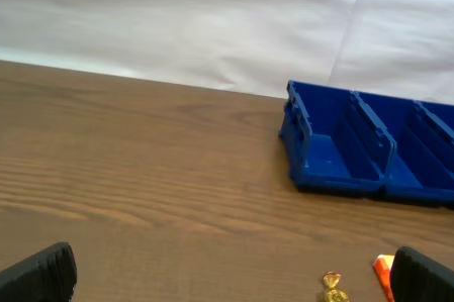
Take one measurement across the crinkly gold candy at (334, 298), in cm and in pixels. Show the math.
Actual size ≈ 2.2 cm
Endpoints: (322, 298), (347, 299)
Apparent size = √((347 - 322)² + (299 - 298)²) = 25 px
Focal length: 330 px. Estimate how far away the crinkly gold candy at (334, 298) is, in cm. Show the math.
Distance from the camera = focal length × actual size / apparent size = 330 × 2.2 / 25 = 29.0 cm
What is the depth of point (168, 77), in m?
0.596
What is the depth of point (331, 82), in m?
0.587
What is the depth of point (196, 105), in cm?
55.6
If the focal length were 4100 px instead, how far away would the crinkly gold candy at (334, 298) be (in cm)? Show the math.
Distance from the camera = focal length × actual size / apparent size = 4100 × 2.2 / 25 = 360.8 cm
